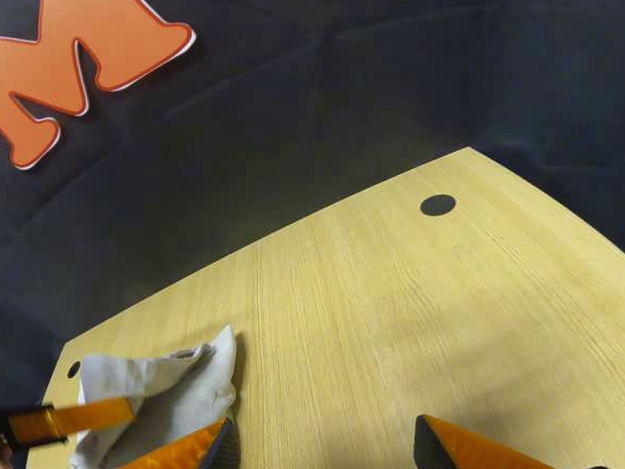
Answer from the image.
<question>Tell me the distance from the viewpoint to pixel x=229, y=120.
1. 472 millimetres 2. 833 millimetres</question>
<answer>1.</answer>
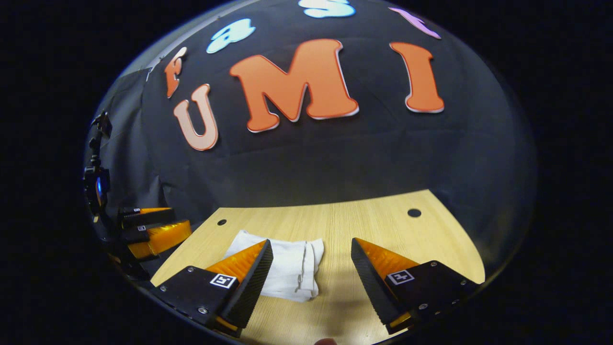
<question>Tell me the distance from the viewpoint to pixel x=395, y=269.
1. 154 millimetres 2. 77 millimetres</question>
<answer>2.</answer>
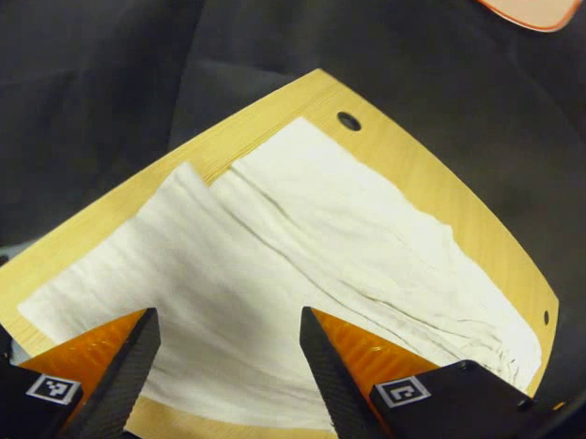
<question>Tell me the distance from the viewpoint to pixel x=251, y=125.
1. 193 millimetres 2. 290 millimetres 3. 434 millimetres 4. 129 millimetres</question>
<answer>3.</answer>
